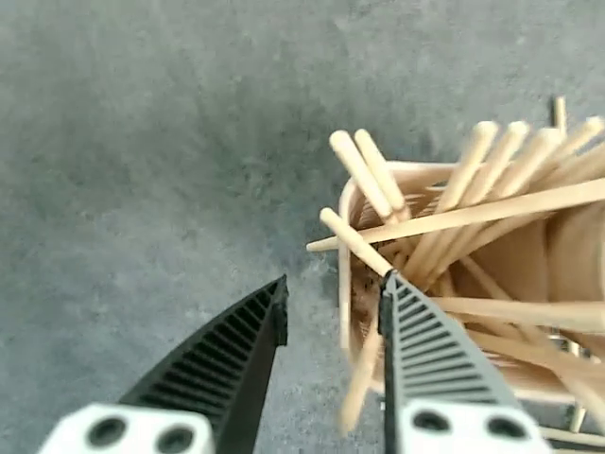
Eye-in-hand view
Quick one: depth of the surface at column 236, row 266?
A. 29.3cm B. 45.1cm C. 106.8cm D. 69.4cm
A. 29.3cm
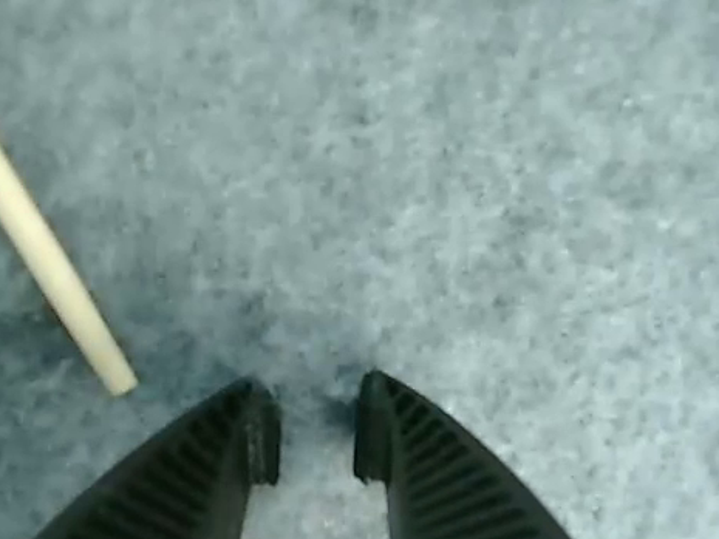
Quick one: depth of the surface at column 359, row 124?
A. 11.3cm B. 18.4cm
A. 11.3cm
